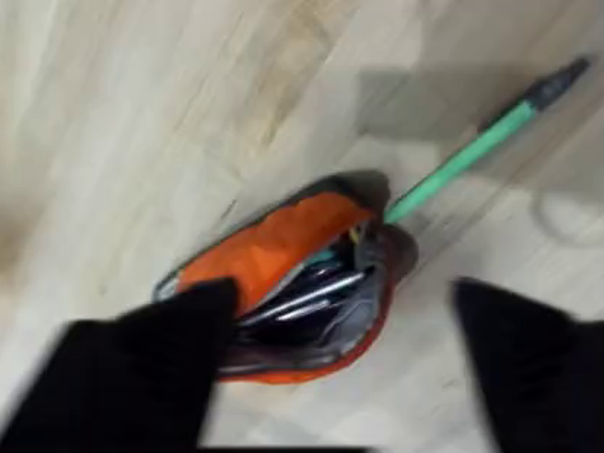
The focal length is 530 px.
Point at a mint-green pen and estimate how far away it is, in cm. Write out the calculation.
Position in the image: (552, 85)
Opposite edges: (388, 222), (585, 57)
Size in pixels = √((585 − 388)² + (222 − 57)²) = 257 px
Actual size ≈ 14.6 cm
Distance = focal length × actual size / size in pixels = 530 × 14.6 / 257 = 30.1 cm
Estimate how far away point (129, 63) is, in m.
0.378
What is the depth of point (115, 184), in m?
0.432
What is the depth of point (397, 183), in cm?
34.3
